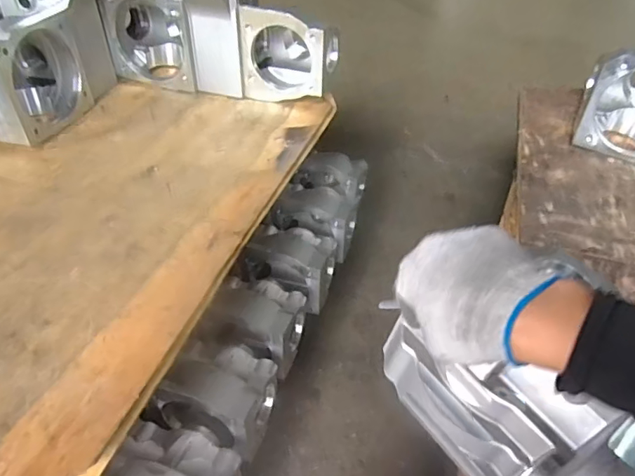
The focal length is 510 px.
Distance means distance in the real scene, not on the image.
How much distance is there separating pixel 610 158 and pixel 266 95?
2.190 ft

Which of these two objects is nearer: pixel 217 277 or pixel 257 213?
pixel 217 277

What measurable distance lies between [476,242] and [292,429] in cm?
82.2

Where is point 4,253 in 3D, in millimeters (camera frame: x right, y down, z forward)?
(-431, 22, 719)

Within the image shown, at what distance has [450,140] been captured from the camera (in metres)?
1.89

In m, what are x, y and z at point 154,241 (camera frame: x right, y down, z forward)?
(-0.230, 0.006, 0.730)

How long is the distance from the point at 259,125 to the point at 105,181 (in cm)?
29.5

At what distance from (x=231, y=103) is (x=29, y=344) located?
61.5 centimetres

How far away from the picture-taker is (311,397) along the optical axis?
3.620ft

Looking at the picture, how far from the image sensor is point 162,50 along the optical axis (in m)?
1.13

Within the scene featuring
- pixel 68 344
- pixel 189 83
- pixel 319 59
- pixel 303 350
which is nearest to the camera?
pixel 68 344

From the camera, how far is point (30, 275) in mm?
680

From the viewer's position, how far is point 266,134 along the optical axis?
951 mm

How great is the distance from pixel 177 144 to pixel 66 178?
0.634 feet

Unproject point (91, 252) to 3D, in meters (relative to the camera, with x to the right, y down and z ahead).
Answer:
(-0.312, 0.020, 0.718)

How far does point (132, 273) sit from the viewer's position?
2.244 feet

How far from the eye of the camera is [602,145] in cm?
91.9

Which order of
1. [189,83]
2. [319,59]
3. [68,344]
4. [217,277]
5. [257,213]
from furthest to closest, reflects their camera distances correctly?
[189,83] → [319,59] → [257,213] → [217,277] → [68,344]

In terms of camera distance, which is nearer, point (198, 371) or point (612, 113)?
point (198, 371)

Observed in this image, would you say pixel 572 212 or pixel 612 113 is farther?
pixel 612 113

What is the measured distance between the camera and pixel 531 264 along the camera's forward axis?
32.3 centimetres

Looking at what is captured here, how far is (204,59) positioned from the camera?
3.385ft

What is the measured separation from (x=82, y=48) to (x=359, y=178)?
2.155ft
